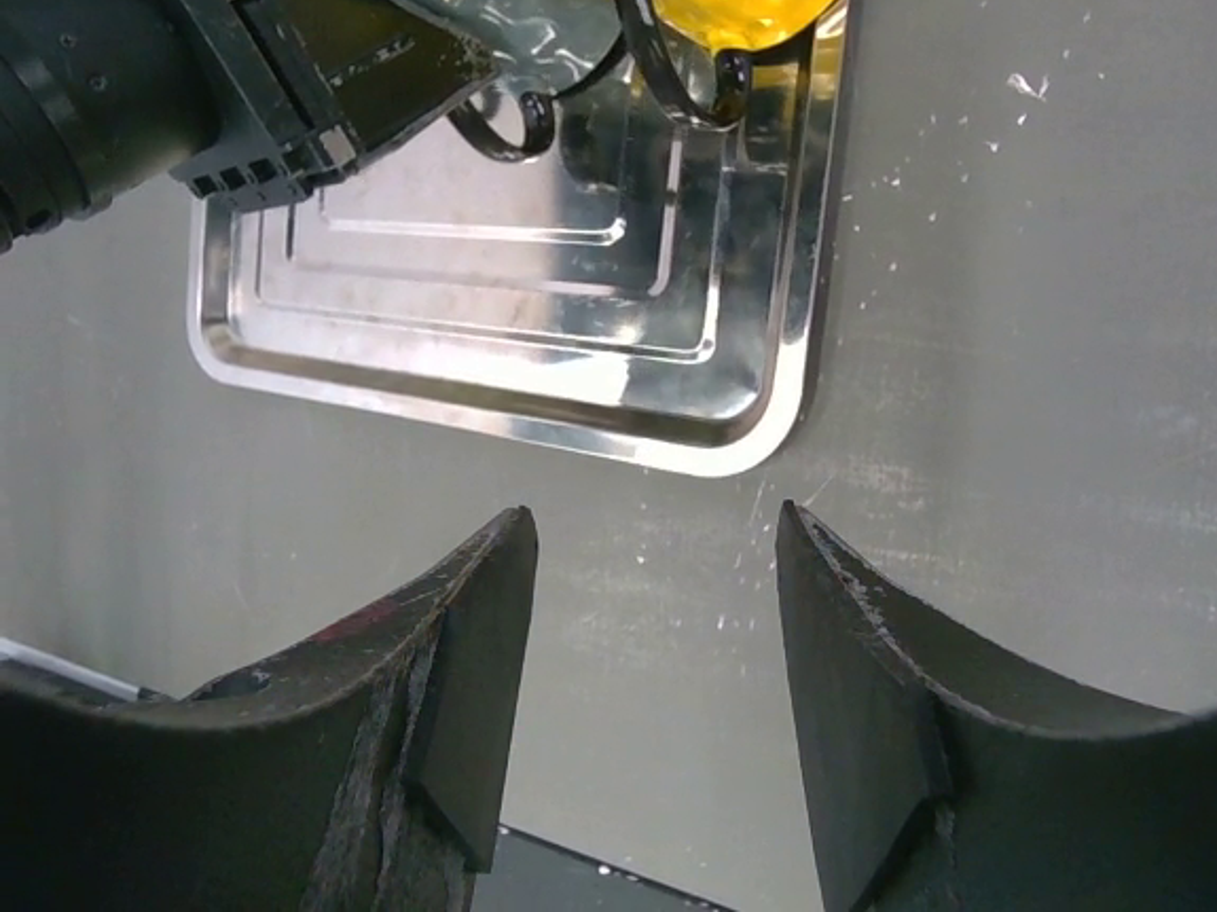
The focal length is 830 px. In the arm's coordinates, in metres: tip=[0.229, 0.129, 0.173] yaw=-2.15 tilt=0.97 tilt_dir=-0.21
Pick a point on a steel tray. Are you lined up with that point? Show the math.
Steel tray: pixel (604, 299)
Where the gripper would land if lowered vertically: (873, 473)
Gap right in the image ≈ -0.110 m
Gap up in the image ≈ 0.067 m
Image right, in the arm's axes = (cos(yaw), sin(yaw)) = (cos(-2.15), sin(-2.15)) = (-0.547, -0.837)
Image up, in the arm's axes = (-sin(yaw), cos(yaw)) = (0.837, -0.547)
Move = gap right × image right + gap up × image up = -0.110 × (-0.547, -0.837) + 0.067 × (0.837, -0.547) = (0.116, 0.055) m
New position = tip + move = (0.229, 0.129) + (0.116, 0.055) = (0.345, 0.184) m
Length of the move = √(0.116² + 0.055²) = 0.128 m
Lined up (within 0.02 m)? 0.128 ≥ 0.02, so no
